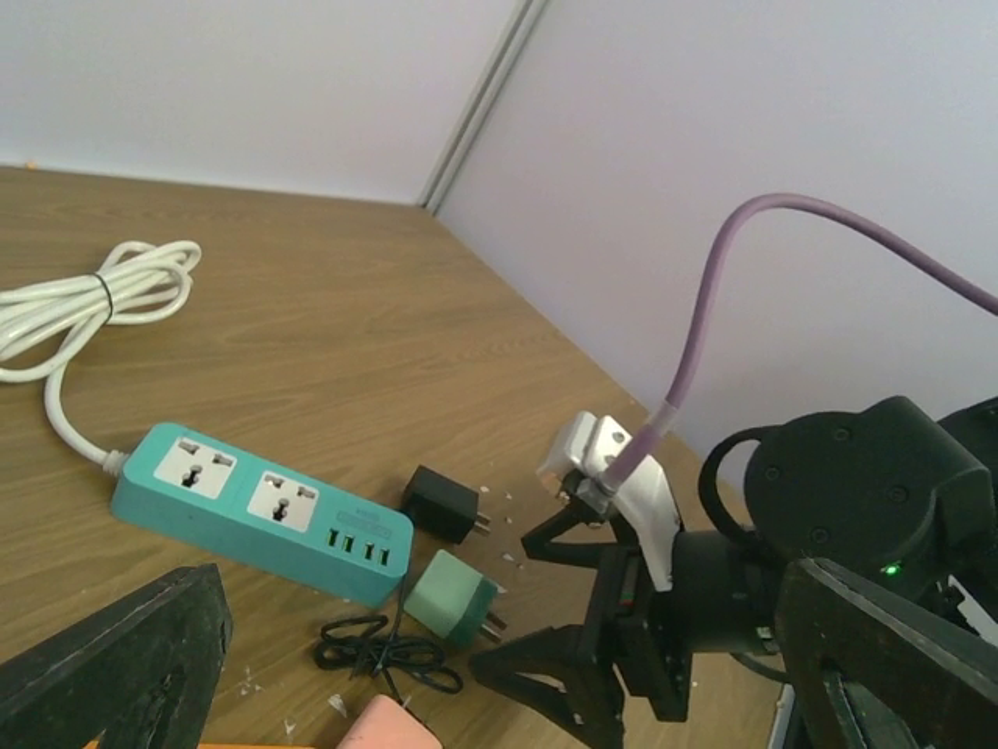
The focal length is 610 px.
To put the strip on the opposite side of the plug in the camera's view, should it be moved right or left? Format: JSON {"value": "right"}
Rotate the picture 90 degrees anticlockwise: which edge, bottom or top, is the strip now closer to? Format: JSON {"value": "bottom"}
